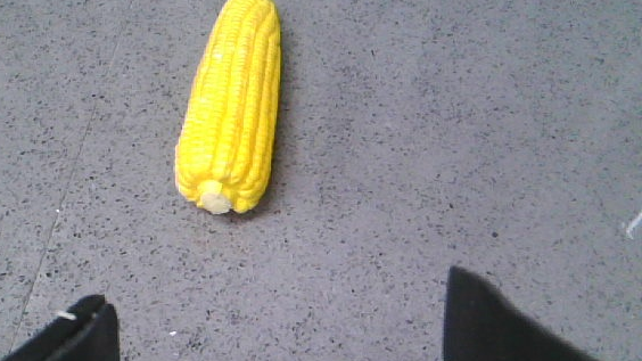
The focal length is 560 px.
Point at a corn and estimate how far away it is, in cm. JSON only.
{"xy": [228, 129], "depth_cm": 28.4}
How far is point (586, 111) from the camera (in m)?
0.361
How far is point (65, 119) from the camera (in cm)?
34.3
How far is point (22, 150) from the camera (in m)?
0.327
